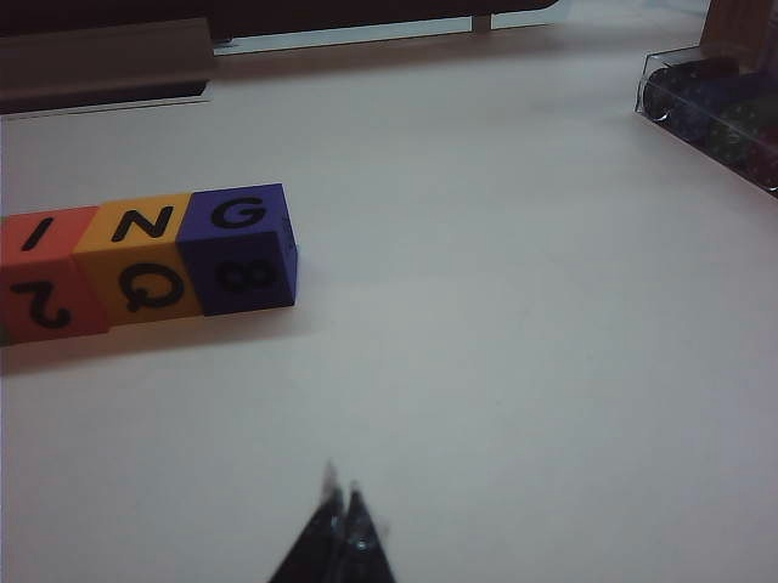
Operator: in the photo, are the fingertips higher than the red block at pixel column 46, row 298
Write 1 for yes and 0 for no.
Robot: 0.
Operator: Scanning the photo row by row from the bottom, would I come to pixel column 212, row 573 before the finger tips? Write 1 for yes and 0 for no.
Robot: 1.
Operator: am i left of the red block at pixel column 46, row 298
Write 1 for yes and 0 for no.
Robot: 0
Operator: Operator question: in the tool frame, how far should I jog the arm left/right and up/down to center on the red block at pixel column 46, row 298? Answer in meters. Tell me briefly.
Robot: Move 0.181 meters to the left and 0.077 meters down.
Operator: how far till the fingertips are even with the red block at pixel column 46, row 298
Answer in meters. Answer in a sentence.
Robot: The forward offset of the red block at pixel column 46, row 298 from the gripper's fingertips along the gripper's axis is 0.184 meters.
